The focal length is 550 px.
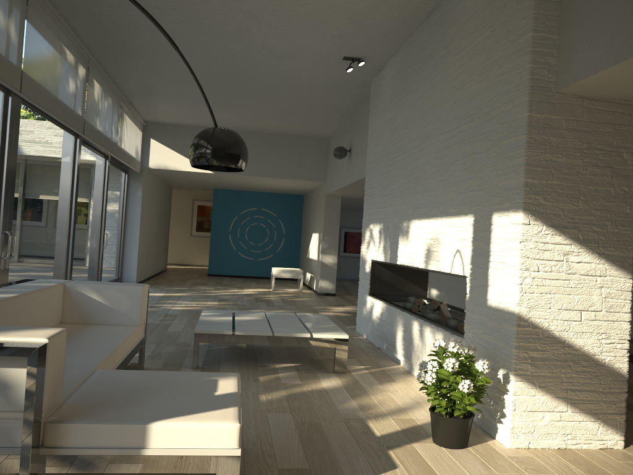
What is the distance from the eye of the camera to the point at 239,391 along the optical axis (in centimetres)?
244

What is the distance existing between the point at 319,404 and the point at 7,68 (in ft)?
11.2

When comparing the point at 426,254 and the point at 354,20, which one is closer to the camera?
the point at 426,254

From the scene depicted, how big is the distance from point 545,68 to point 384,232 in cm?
288

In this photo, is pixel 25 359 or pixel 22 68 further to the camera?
pixel 22 68

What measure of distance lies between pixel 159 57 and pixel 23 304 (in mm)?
4077

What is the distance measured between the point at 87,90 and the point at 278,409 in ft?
15.4

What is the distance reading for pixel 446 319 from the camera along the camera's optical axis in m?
4.65

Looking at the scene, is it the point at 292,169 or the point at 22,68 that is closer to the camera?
the point at 22,68

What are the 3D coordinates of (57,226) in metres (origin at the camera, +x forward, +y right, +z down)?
(5.81, -2.75, -0.05)

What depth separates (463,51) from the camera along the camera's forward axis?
12.8 feet

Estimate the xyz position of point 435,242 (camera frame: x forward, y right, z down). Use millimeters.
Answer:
(4228, 918, 95)

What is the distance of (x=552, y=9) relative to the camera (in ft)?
9.91

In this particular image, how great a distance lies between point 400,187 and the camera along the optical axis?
17.1ft

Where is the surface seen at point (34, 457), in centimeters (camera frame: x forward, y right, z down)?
(185, -95, 77)

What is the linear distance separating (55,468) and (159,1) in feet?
13.4

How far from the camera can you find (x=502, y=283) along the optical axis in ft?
10.3

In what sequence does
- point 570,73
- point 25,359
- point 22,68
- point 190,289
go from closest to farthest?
point 25,359, point 570,73, point 22,68, point 190,289

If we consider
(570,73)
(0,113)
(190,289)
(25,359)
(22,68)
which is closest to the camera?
(25,359)

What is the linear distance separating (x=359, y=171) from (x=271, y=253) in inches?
257

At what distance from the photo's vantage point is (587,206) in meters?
3.04

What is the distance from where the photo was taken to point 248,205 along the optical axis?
1384 cm

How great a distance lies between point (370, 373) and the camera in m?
4.46
